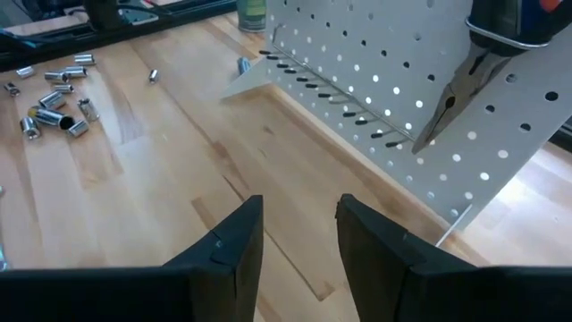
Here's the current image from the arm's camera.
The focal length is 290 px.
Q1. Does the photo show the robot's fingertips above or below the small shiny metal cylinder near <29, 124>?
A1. In the photo, the robot's fingertips are below the small shiny metal cylinder near <29, 124>.

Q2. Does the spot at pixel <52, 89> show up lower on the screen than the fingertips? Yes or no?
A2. No.

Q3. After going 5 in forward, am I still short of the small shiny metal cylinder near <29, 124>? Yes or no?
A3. yes

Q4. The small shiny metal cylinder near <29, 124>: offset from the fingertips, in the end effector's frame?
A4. Measured from the fingertips in the gripper's frame, the small shiny metal cylinder near <29, 124> lies 13.1 in to the left, 1.2 in down and 10.2 in forward.

